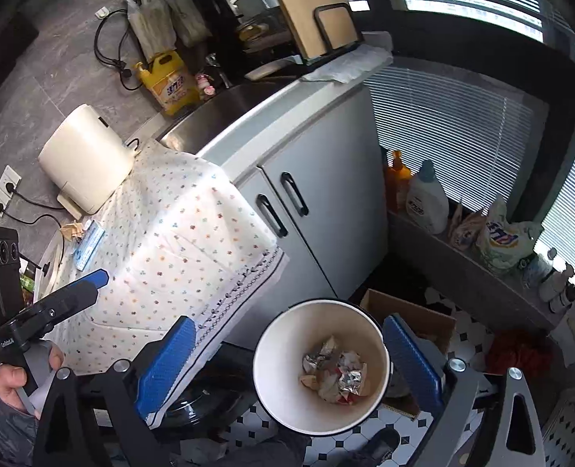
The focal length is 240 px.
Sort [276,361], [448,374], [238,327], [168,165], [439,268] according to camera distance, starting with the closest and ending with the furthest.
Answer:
[448,374]
[168,165]
[276,361]
[238,327]
[439,268]

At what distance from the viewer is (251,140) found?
34.1 cm

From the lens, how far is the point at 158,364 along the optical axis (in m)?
0.069

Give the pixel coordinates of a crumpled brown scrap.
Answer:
[72, 230]

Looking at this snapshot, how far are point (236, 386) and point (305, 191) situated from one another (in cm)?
70.4

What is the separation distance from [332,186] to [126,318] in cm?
49.4

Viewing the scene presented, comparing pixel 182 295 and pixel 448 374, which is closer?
pixel 448 374

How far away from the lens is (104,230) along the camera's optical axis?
398mm

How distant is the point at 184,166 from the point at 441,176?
0.703 metres

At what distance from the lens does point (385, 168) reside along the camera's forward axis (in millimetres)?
692

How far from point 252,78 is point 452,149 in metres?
0.552

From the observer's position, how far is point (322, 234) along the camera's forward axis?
599 millimetres

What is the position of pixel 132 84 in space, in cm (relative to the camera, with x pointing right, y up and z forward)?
(-50.0, 49.4, 54.6)

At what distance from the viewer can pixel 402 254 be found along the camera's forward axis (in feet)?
3.060

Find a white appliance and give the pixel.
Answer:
[85,160]

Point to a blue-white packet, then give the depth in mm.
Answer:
(87, 246), 369 mm

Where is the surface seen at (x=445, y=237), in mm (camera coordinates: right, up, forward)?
(520, -5, 666)

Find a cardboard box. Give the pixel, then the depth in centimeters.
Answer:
(417, 316), 58.4 centimeters

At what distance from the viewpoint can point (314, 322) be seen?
46.2 cm

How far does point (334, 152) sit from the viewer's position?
1.587 ft

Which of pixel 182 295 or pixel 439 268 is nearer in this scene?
pixel 182 295
